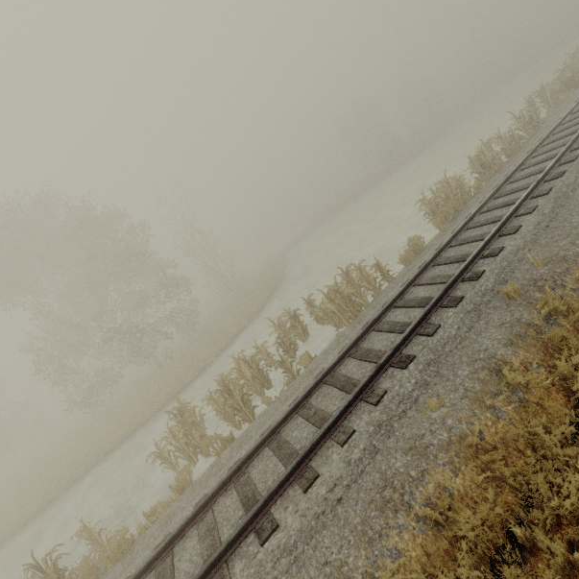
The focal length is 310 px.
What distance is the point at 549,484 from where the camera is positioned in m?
3.57

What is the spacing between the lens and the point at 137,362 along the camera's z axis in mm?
23331

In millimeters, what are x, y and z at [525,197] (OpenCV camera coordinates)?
(6941, -2707, 8997)

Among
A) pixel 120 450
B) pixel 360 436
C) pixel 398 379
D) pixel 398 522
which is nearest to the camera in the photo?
pixel 398 522

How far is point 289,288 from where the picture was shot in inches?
942

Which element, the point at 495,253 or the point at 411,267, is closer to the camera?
the point at 495,253

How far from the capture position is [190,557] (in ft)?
18.7

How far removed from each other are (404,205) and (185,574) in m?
24.2

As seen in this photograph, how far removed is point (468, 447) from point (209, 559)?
449 cm

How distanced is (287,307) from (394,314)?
11.7 m

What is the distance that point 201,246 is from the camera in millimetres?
30467

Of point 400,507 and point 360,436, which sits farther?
point 360,436

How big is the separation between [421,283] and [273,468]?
617 centimetres

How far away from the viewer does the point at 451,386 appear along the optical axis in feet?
17.7

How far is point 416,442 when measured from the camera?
492cm

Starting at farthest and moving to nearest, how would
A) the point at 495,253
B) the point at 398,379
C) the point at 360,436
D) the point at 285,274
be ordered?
the point at 285,274, the point at 495,253, the point at 398,379, the point at 360,436

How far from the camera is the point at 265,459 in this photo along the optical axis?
6.73 m

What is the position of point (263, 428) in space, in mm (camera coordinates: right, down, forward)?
(-659, 3559, 7874)

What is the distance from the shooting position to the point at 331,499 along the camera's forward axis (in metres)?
4.95

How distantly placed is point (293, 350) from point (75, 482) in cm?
1499

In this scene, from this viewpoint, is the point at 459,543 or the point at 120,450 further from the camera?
the point at 120,450
